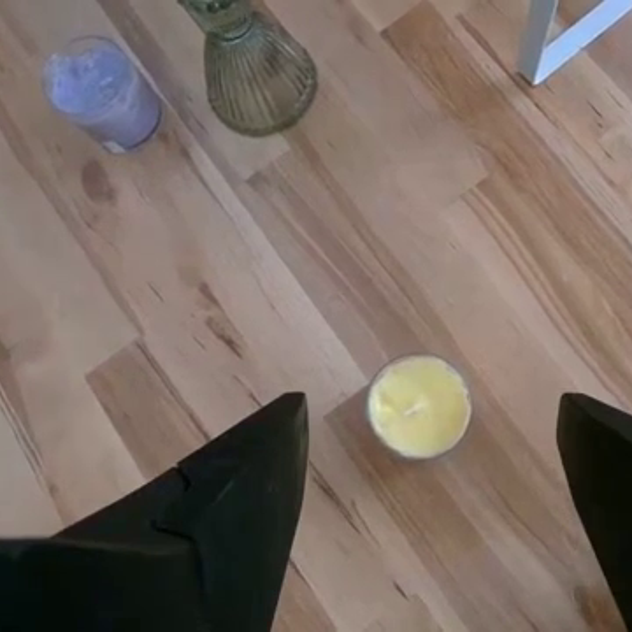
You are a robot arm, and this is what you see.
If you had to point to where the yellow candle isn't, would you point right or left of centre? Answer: left
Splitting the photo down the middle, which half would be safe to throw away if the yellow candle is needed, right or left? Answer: left
